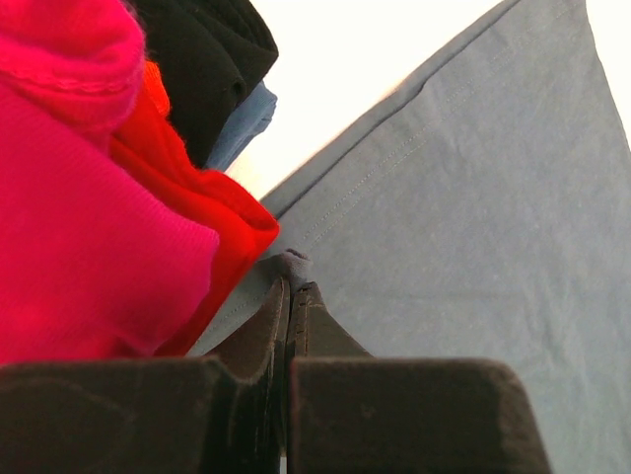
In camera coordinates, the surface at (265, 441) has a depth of 6.0 cm.
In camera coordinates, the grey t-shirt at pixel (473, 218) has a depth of 21.7 cm.
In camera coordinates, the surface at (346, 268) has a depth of 19.3 cm.
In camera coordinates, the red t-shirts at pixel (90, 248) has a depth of 5.0 cm.
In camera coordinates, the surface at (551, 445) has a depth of 28.8 cm.
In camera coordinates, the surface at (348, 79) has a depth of 17.5 cm.
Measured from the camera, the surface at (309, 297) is 11.8 cm away.
